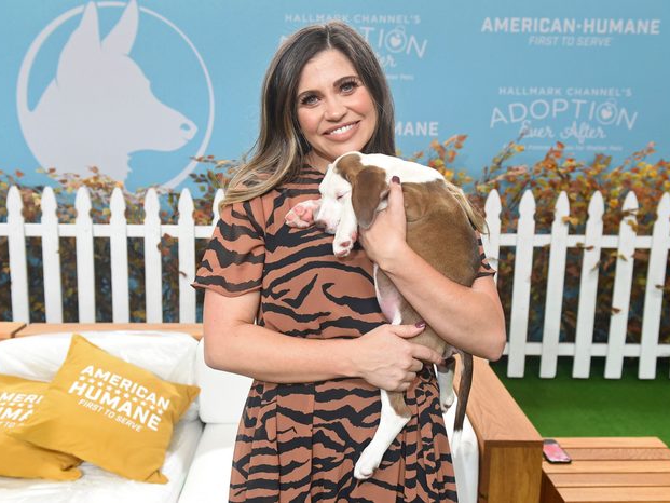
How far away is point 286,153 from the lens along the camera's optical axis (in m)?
1.45

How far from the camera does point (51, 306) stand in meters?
4.37

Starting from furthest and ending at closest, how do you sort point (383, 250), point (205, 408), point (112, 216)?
1. point (112, 216)
2. point (205, 408)
3. point (383, 250)

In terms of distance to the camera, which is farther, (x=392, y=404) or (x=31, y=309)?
(x=31, y=309)

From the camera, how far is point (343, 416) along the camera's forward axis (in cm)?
134

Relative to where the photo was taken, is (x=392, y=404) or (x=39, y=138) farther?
(x=39, y=138)

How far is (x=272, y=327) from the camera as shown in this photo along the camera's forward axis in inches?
54.5

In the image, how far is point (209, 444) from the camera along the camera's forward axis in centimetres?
262

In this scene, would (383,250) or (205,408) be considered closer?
(383,250)

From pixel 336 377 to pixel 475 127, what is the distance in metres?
3.85

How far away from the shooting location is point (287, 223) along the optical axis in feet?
4.46

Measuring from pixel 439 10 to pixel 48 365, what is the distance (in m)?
3.62

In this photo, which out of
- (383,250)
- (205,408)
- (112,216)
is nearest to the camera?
(383,250)

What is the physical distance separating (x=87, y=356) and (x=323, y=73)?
5.60 feet

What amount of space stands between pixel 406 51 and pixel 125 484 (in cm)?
361

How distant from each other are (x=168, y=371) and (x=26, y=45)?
3.19 metres

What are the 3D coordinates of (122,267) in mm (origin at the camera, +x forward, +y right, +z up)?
(4221, -1403, -103)

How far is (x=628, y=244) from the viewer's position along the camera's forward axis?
4.25 metres

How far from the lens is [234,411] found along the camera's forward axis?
2.76 metres

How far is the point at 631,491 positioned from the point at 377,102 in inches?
65.6

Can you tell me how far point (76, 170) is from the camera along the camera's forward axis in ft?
15.7

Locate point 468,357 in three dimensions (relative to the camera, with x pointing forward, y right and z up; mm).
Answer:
(1538, 321, -255)

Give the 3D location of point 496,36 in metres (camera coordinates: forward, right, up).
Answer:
(4.74, 1.20, 1.59)
